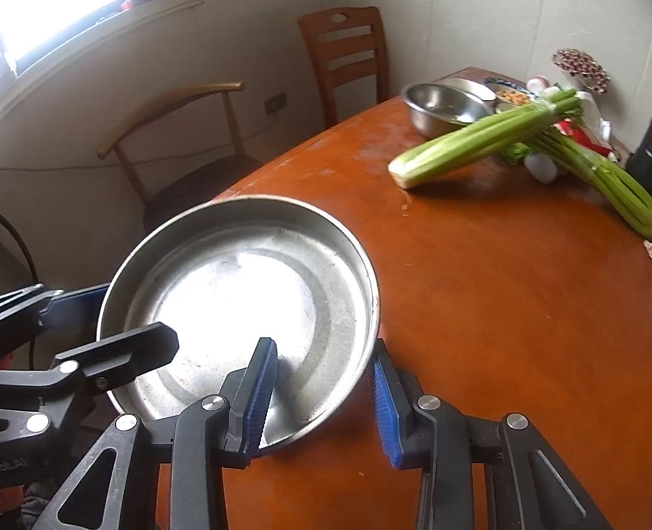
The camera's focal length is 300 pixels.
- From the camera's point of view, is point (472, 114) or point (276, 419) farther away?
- point (472, 114)
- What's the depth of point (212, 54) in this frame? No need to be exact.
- 76 centimeters
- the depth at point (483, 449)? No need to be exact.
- 6 centimeters
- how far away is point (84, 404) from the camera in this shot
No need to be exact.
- 7 centimeters
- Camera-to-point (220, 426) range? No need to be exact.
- 7 centimeters
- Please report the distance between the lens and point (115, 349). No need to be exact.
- 9 centimeters
